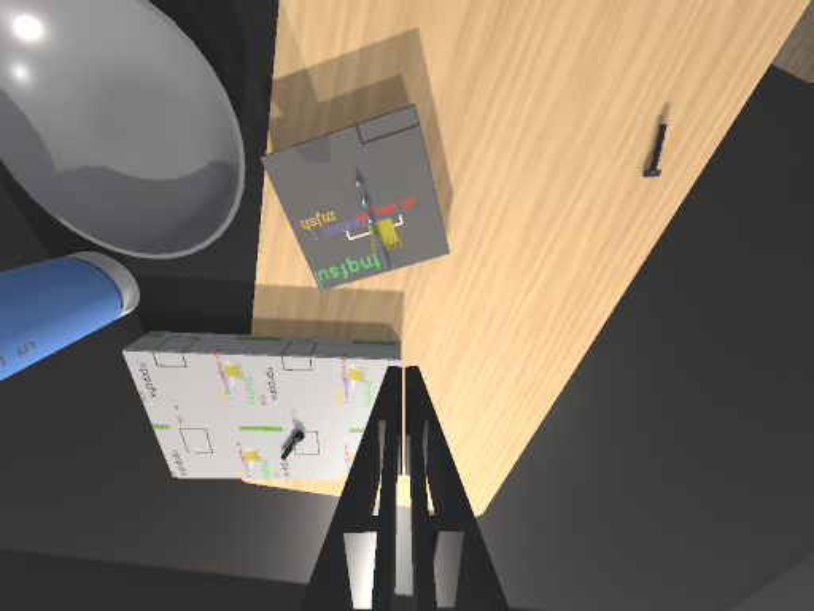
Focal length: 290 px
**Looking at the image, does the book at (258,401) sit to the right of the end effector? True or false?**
False.

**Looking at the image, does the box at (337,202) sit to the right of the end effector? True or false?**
False.

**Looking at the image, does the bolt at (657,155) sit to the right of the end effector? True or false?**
True.

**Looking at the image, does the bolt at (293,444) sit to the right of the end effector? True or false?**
False.

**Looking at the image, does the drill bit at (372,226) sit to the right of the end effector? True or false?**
False.

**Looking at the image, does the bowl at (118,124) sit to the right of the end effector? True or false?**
False.

